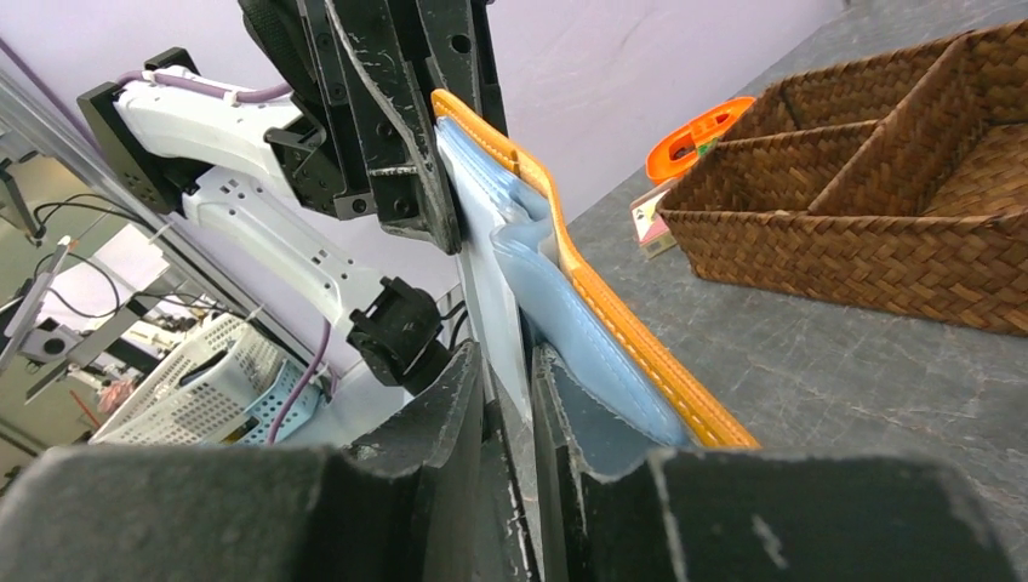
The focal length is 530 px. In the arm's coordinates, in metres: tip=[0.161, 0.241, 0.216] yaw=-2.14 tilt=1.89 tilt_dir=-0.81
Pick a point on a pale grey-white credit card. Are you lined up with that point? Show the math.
Pale grey-white credit card: at (487, 285)
Going straight down, the gripper lands at: (505, 351)
Error right in the picture ≈ 0.005 m, after correcting for the viewing angle (in raw pixels, the point is left of the landing spot)
Error up in the picture ≈ 0.008 m
Picture right, in the arm's axes = (cos(yaw), sin(yaw)) = (cos(-2.14), sin(-2.14)) = (-0.539, -0.842)
Picture up, in the arm's axes = (-sin(yaw), cos(yaw)) = (0.842, -0.539)
Move = error right × picture right + error up × picture up = 0.005 × (-0.539, -0.842) + 0.008 × (0.842, -0.539) = (0.004, -0.009) m
New position = tip + move = (0.161, 0.241) + (0.004, -0.009) = (0.165, 0.232) m
Distance to move = √(0.004² + (-0.009)²) = 0.010 m
Lined up (within 0.02 m)? 0.010 < 0.02, so yes
